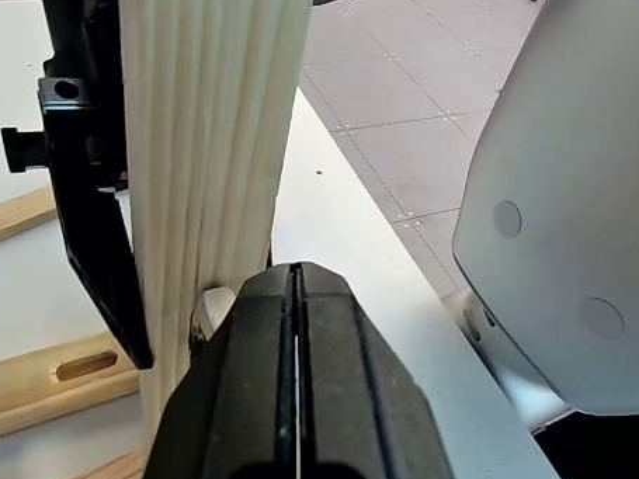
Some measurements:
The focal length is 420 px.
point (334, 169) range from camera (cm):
39.8
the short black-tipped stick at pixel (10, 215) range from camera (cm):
26.7
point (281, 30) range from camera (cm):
9.4
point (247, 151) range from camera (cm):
10.9
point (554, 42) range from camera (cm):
20.3
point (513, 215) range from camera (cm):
23.7
